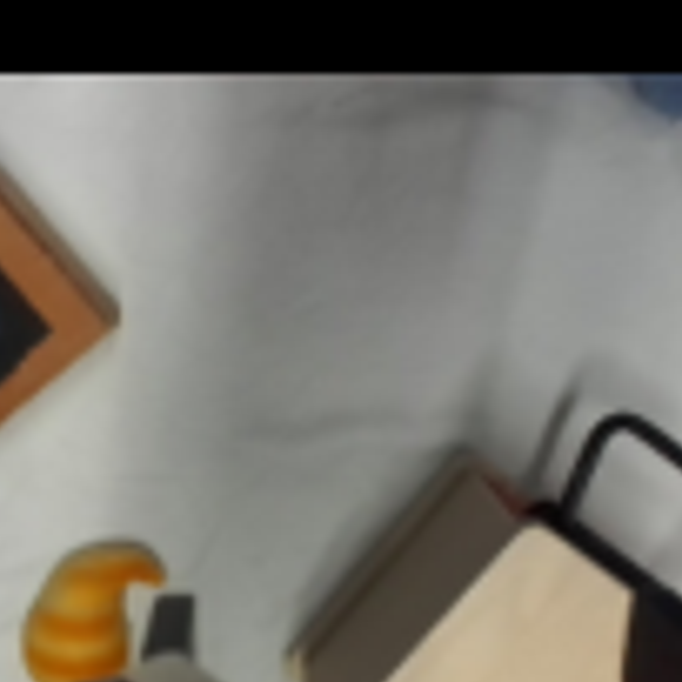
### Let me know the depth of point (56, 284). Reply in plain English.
The camera sees point (56, 284) at a depth of 34.1 cm.

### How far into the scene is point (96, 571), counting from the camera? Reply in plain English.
Looking through the camera, point (96, 571) is about 38.2 cm away.

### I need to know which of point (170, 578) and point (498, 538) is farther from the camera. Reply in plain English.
Comparing how far point (170, 578) and point (498, 538) are from the camera, the farther is point (170, 578).

